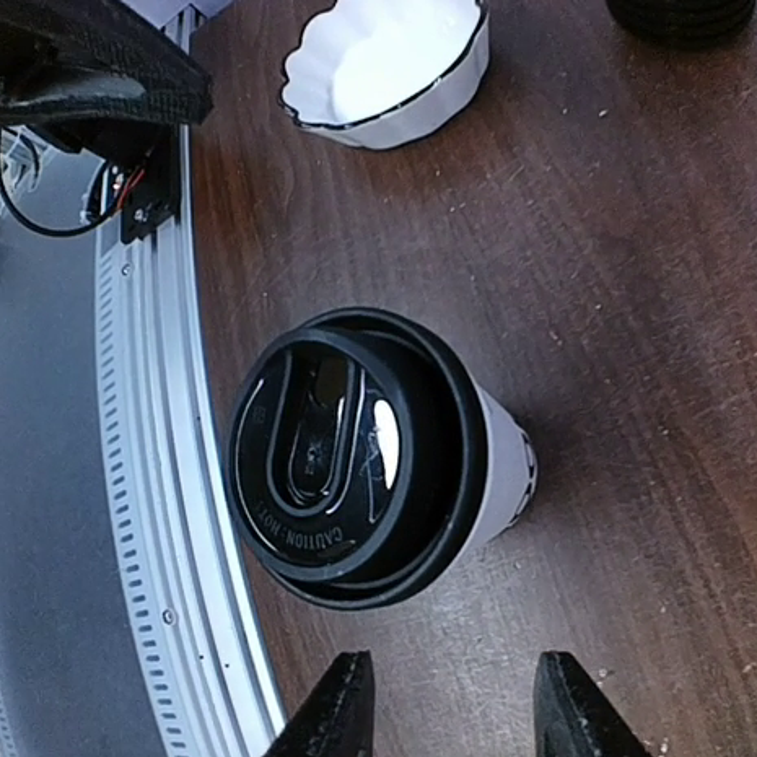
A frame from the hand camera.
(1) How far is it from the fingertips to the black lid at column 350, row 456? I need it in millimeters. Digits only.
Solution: 66
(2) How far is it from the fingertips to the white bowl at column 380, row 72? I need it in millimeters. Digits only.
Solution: 345
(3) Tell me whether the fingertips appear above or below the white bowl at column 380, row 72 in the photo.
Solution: below
